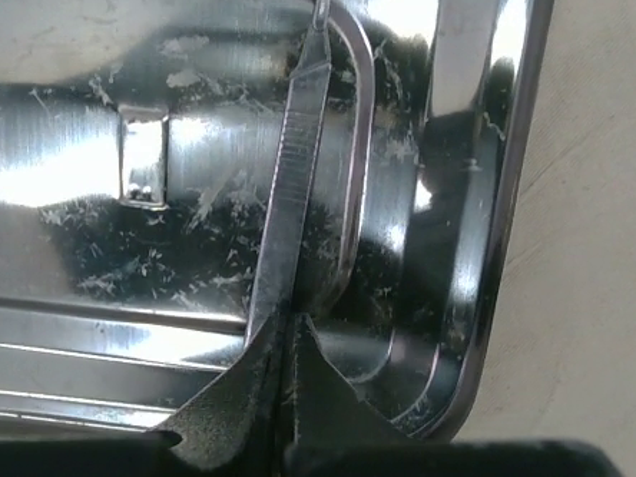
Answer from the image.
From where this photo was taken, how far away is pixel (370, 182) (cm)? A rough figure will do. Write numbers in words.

Fourteen centimetres

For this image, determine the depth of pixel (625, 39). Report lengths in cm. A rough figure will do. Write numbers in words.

Thirteen centimetres

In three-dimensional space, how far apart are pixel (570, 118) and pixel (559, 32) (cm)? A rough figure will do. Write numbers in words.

Two centimetres

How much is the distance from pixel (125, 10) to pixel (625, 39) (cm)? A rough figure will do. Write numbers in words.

Twelve centimetres

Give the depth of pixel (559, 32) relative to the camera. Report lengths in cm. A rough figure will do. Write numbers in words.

Thirteen centimetres

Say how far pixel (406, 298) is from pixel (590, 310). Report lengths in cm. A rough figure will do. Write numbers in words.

Five centimetres

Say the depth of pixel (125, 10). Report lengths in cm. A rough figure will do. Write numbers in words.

Thirteen centimetres

